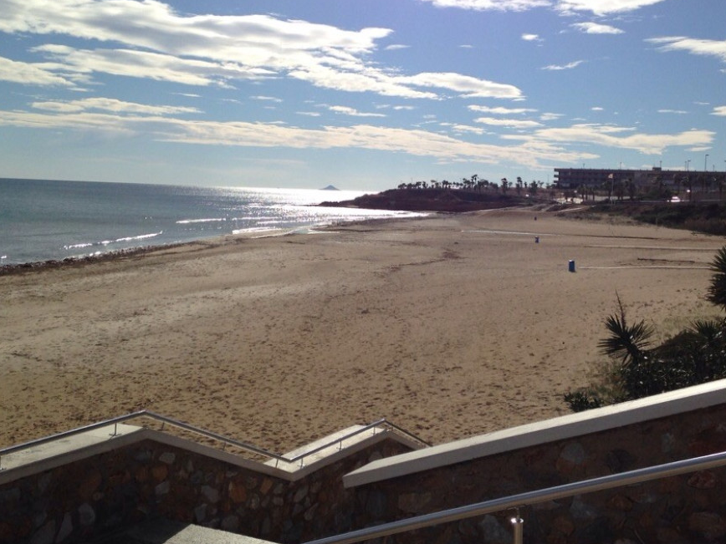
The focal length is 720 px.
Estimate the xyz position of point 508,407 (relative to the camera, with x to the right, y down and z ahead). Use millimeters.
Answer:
(2137, 1972, 10558)

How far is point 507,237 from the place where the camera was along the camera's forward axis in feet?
171

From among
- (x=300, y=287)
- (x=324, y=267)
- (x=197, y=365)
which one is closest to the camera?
(x=197, y=365)

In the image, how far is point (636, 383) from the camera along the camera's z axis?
27.7 feet

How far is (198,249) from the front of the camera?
4170 cm

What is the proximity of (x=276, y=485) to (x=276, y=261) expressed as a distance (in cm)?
2822

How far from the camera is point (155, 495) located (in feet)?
17.0

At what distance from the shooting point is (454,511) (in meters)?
2.49

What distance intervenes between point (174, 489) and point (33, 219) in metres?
70.8

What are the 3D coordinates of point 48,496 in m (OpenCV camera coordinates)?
(-1.89, 1.35, 4.50)

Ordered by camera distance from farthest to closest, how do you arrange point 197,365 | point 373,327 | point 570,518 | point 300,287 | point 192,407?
1. point 300,287
2. point 373,327
3. point 197,365
4. point 192,407
5. point 570,518

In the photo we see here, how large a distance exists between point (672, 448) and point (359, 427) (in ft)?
13.6

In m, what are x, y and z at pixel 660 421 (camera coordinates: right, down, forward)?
(1.47, 0.74, 3.54)

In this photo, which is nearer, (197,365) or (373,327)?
(197,365)

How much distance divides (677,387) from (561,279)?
17554 mm

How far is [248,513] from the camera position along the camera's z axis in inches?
234

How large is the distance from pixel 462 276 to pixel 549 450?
24.1 m

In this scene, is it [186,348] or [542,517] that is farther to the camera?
[186,348]

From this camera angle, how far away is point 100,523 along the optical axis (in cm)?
477

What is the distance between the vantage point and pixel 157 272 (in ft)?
98.6

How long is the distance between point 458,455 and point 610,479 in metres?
1.76

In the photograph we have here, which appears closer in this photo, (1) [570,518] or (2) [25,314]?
(1) [570,518]

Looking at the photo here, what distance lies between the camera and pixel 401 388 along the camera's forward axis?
39.1 ft
